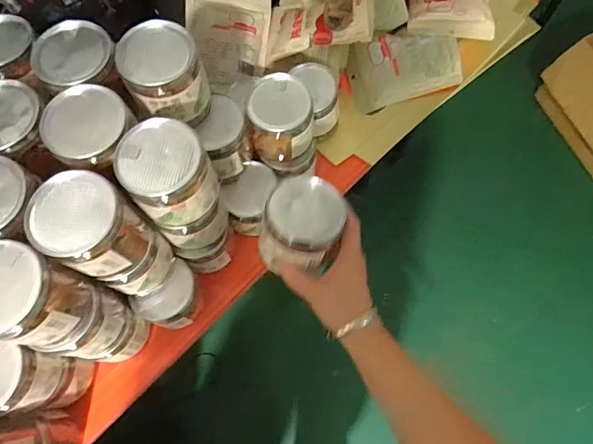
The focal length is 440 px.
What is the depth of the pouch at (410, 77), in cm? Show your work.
Edges: (349, 80), (458, 45)
True size: about 18.7 cm
Size in pixels = sqrt((458 - 349)^2 + (80 - 45)^2) = 114 px
Depth = focal length * true size / size in pixels = 440 * 18.7 / 114 = 72.2 cm
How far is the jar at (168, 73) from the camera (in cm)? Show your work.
Edges: (163, 19), (163, 116)
True size: about 10.6 cm
Size in pixels = 116 - 19 = 97 px
Depth = focal length * true size / size in pixels = 440 * 10.6 / 97 = 48.1 cm
